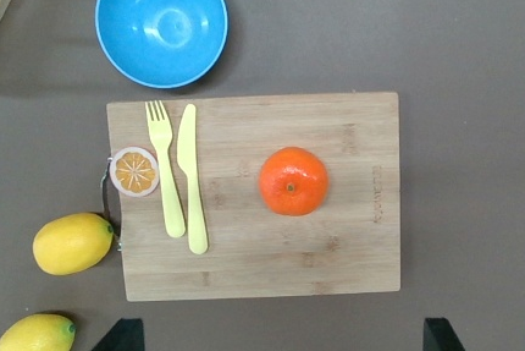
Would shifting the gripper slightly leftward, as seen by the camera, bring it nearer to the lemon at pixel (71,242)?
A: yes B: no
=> A
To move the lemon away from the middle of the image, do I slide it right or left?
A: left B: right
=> A
